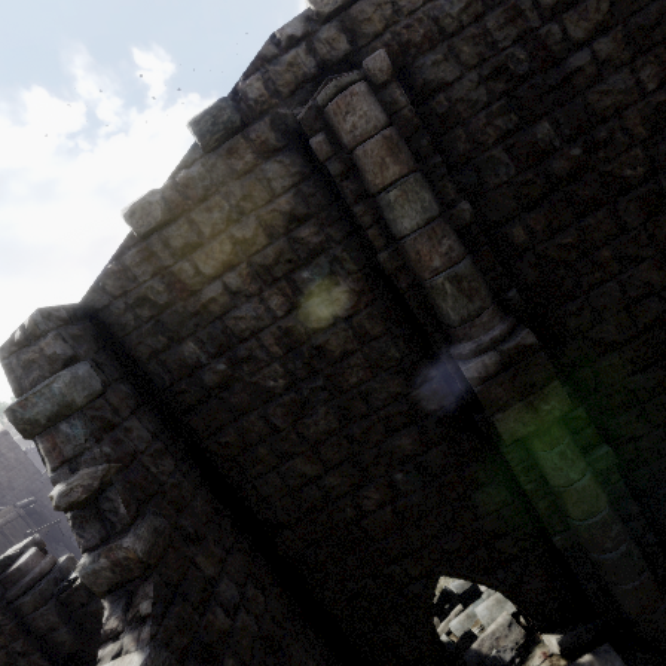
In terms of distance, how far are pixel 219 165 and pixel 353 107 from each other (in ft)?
6.56

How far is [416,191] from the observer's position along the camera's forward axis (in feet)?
18.9

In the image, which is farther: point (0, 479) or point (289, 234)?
point (0, 479)

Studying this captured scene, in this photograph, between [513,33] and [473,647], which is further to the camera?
[473,647]

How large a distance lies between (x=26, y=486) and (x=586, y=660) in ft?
137

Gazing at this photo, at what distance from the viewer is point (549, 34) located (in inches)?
227

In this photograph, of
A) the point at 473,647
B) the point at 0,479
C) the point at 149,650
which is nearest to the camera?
the point at 149,650

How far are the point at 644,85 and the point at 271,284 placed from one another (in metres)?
5.52

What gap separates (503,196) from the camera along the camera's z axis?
245 inches

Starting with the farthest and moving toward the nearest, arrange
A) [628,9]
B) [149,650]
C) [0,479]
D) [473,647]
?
[0,479] → [473,647] → [628,9] → [149,650]

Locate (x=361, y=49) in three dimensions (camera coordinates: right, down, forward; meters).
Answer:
(0.39, -3.59, 6.04)

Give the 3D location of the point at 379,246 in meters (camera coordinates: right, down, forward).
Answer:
(0.64, -1.15, 6.25)

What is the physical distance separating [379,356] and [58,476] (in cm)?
426

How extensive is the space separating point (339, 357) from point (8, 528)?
1157 inches

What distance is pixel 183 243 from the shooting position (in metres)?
6.79

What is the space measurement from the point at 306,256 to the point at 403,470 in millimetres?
3530

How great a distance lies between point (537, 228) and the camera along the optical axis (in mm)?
6263

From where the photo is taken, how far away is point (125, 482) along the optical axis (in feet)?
19.6

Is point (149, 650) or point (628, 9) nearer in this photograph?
point (149, 650)

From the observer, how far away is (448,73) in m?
5.98

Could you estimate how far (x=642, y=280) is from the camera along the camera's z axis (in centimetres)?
622

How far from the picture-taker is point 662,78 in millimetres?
5690

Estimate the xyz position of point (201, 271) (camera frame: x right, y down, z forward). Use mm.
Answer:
(-1803, -869, 6854)
